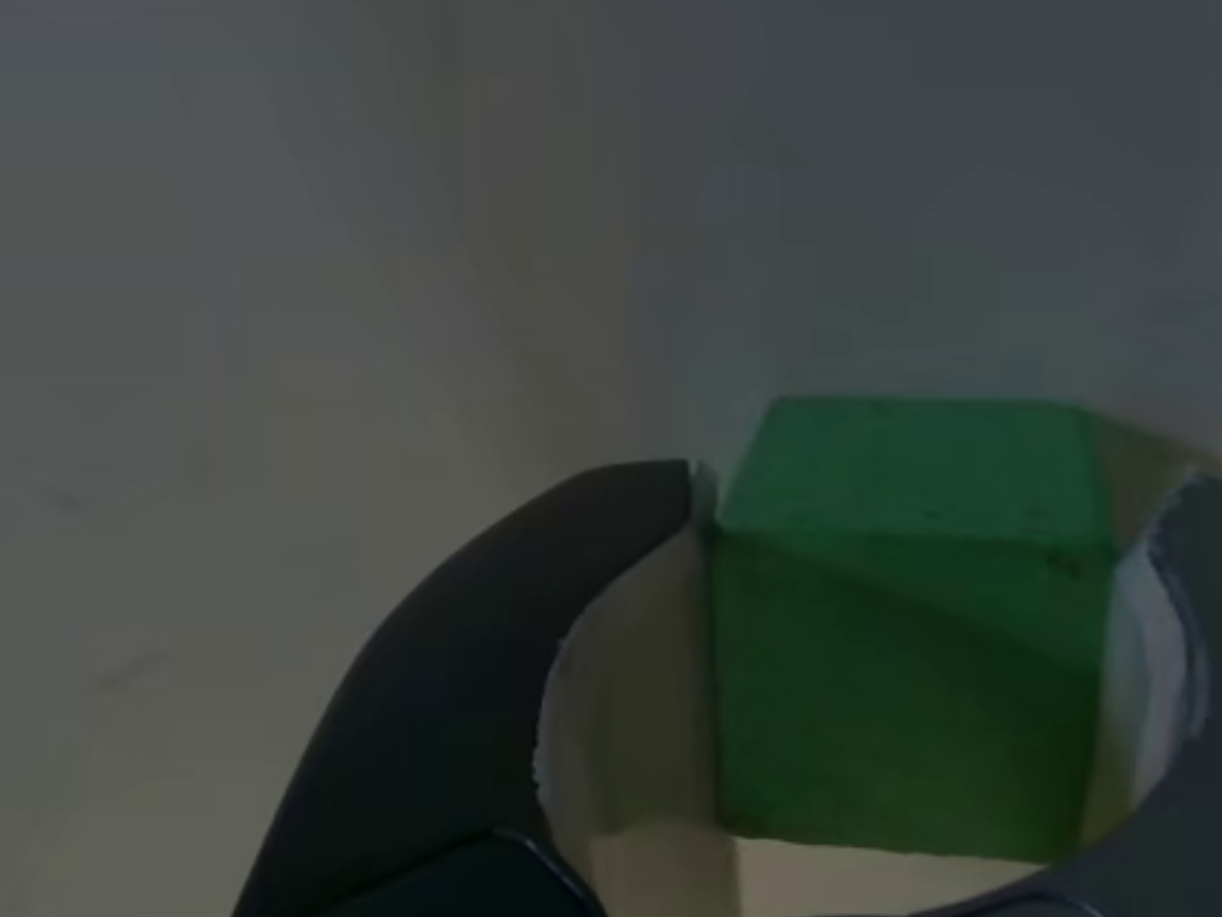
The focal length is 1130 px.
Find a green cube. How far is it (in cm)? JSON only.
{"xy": [912, 552], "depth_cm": 10.4}
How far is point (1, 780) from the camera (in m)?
0.202
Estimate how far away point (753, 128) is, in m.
0.122
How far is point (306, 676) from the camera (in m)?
0.175
